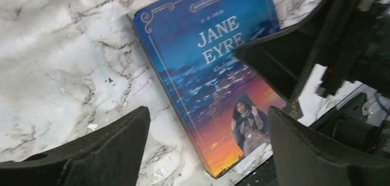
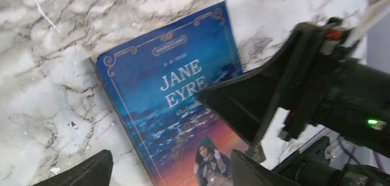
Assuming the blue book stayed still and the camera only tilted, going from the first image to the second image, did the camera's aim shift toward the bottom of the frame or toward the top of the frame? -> toward the top of the frame
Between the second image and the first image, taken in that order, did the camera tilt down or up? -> down
